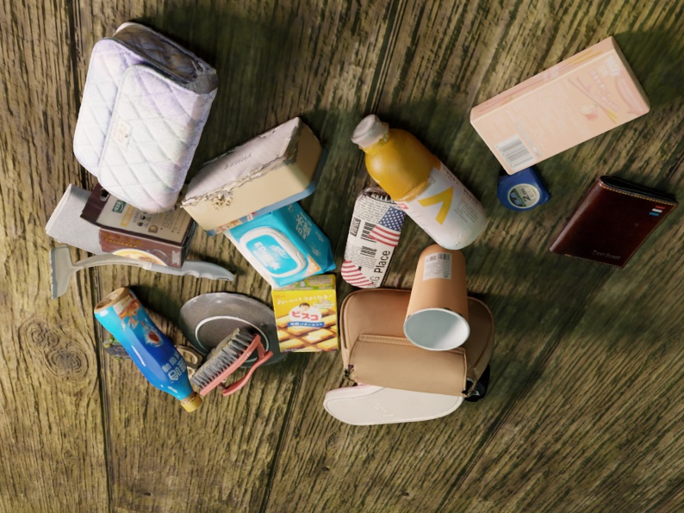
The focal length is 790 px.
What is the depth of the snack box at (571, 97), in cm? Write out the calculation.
Opposite edges: (488, 147), (633, 72)
Real size ≈ 16.8 cm
Size in pixels = √((633 - 488)² + (147 - 72)²) = 163 px
Depth = focal length · real size / size in pixels = 790 · 16.8 / 163 = 81.4 cm
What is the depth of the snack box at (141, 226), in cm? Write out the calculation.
Opposite edges: (81, 212), (189, 244)
Real size ≈ 13.8 cm
Size in pixels = √((189 - 81)² + (244 - 212)²) = 113 px
Depth = focal length · real size / size in pixels = 790 · 13.8 / 113 = 96.5 cm
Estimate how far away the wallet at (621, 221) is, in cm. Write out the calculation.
Opposite edges: (549, 248), (677, 201)
Real size ≈ 15.9 cm
Size in pixels = √((677 - 549)² + (248 - 201)²) = 136 px
Depth = focal length · real size / size in pixels = 790 · 15.9 / 136 = 92.4 cm
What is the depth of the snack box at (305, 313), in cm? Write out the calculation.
Opposite edges: (312, 276), (311, 352)
Real size ≈ 10.8 cm
Size in pixels = √((312 - 311)² + (352 - 276)²) = 76 px
Depth = focal length · real size / size in pixels = 790 · 10.8 / 76 = 112.3 cm
